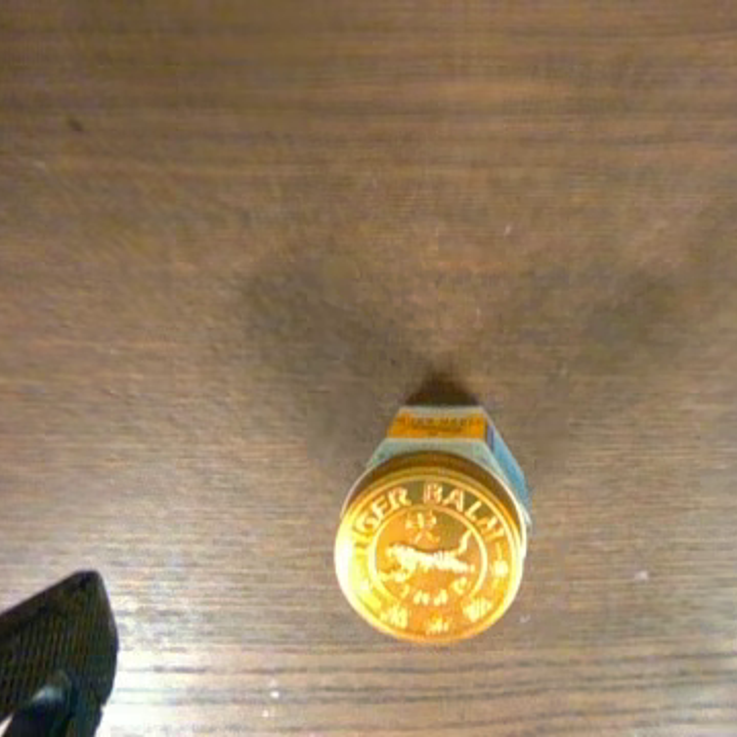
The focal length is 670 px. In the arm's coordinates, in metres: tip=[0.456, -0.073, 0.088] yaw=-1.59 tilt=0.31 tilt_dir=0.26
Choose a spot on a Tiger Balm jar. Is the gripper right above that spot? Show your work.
Tiger Balm jar: pixel (430, 543)
Going straight down, the gripper lands at: (453, 503)
Offset right in the image ≈ -0.004 m
Offset up in the image ≈ -0.009 m
Image right, in the arm's axes = (cos(yaw), sin(yaw)) = (cos(-1.59), sin(-1.59)) = (-0.019, -1.000)
Image up, in the arm's axes = (-sin(yaw), cos(yaw)) = (1.000, -0.019)
Move = offset right × image right + offset up × image up = -0.004 × (-0.019, -1.000) + (-0.009) × (1.000, -0.019) = (-0.009, 0.004) m
Goal = tip + move = (0.456, -0.073) + (-0.009, 0.004) = (0.447, -0.069) m
Length of the move = √((-0.009)² + 0.004²) = 0.010 m
Lined up (within 0.02 m)? 0.010 < 0.02, so yes
